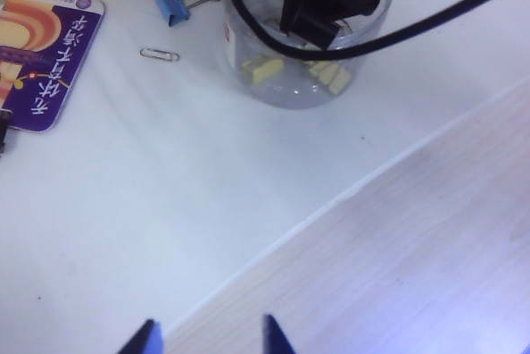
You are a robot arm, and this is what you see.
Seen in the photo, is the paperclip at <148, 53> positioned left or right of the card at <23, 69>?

right

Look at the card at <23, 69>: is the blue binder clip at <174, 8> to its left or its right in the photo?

right

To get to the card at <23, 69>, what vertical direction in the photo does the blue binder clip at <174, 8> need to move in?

down

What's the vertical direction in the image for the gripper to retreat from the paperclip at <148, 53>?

down

